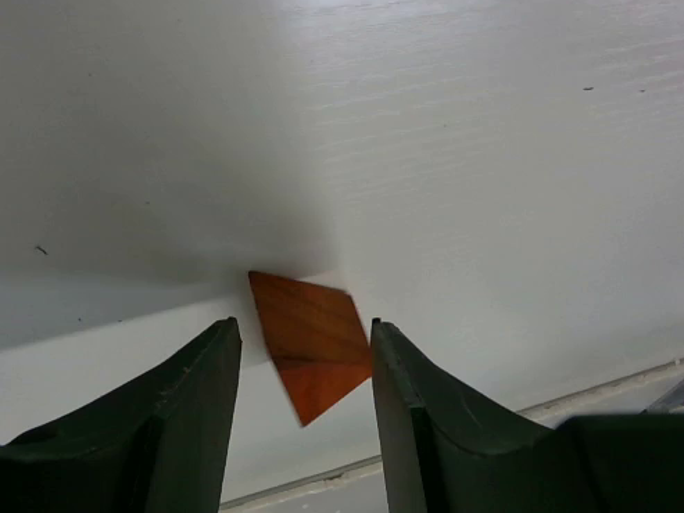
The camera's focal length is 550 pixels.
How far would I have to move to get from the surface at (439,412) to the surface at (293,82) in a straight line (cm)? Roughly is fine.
7
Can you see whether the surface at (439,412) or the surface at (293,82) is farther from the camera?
surface at (293,82)
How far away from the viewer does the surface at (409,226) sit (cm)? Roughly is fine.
16
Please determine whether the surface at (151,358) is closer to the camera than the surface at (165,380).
nope
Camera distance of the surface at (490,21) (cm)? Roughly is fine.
12
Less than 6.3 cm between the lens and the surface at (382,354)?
nope
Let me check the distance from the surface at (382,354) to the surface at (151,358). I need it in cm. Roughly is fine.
9
